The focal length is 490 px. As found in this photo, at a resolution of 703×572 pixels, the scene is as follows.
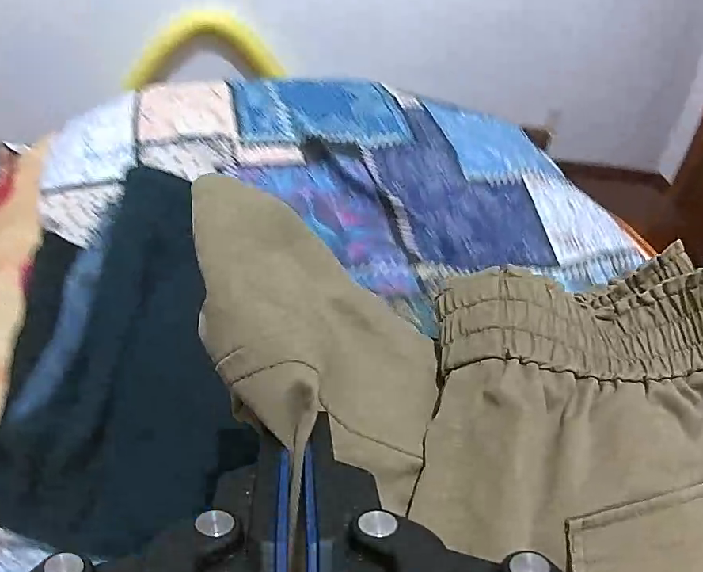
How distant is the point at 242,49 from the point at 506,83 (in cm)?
93.2

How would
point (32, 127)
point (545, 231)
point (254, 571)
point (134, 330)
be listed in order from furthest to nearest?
point (32, 127) > point (545, 231) > point (134, 330) > point (254, 571)

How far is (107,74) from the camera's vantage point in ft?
3.919

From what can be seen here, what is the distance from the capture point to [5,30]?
0.975 m

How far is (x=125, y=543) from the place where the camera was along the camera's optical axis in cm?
27.6

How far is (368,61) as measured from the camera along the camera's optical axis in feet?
4.663

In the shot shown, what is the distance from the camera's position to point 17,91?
3.652 feet

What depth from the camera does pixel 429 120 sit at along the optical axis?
705 mm

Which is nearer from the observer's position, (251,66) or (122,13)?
(122,13)

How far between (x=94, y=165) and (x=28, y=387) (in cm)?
32.6

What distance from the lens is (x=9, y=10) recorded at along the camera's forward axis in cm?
94.0

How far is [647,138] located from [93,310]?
2415mm

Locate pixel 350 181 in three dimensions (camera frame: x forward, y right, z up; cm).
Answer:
(60.9, 0.0, 13.3)

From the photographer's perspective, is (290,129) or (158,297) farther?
(290,129)

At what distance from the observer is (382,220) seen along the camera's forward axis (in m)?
0.587

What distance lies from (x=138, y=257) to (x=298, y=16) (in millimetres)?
1165

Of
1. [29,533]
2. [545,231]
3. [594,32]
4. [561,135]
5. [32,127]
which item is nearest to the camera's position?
[29,533]

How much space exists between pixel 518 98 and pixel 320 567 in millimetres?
1868

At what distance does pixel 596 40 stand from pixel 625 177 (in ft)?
2.575

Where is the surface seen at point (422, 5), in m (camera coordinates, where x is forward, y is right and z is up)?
(1.318, 0.240, 0.864)

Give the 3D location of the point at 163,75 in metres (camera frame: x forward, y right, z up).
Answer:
(1.260, -0.536, 0.626)

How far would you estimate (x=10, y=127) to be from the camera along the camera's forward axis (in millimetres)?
1181
